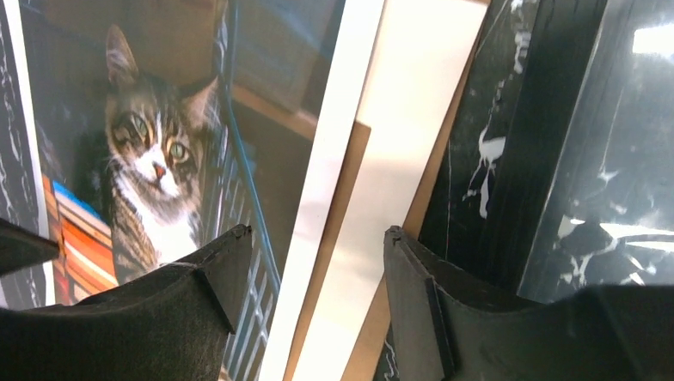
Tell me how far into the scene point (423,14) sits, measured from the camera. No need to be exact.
12 cm
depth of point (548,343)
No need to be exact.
4 cm
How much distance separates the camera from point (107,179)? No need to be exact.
26 cm
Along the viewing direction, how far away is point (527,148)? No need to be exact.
12 cm
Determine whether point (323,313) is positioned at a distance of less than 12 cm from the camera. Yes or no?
No
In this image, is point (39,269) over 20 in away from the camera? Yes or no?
No
